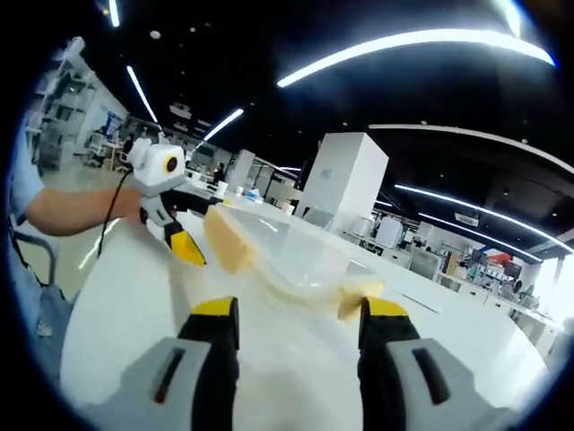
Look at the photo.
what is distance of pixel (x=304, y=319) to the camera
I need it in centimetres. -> Its depth is about 19.3 cm.
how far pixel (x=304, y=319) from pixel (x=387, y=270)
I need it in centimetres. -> Looks like 60.8 cm.
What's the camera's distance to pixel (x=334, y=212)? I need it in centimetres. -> 313.6 cm, roughly.
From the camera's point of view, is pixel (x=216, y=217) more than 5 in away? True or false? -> True.
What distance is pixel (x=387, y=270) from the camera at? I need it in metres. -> The camera is 0.677 m from pixel (x=387, y=270).
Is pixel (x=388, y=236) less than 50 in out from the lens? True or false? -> False.
